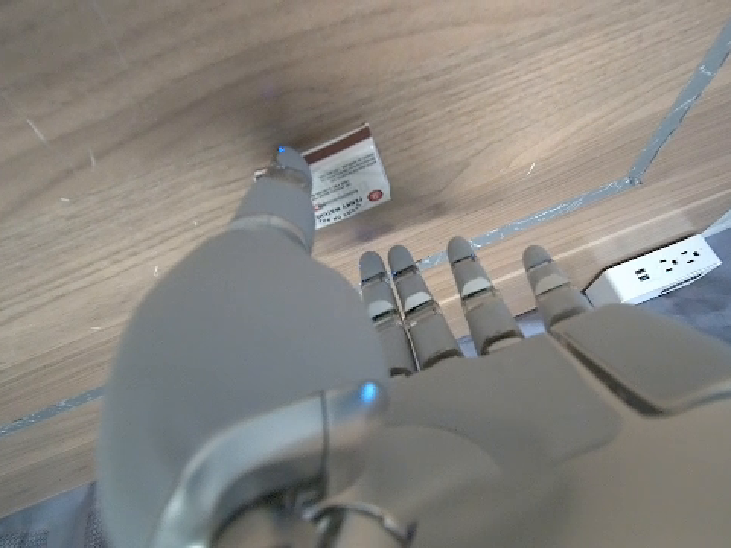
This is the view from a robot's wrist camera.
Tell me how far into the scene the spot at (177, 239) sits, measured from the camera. ~17.3 centimeters
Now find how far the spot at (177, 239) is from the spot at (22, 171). ~5.5 centimeters
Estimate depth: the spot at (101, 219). ~15.3 centimeters
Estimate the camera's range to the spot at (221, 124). ~13.1 centimeters
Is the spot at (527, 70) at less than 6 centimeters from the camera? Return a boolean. false
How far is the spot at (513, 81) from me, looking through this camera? ~14.5 centimeters
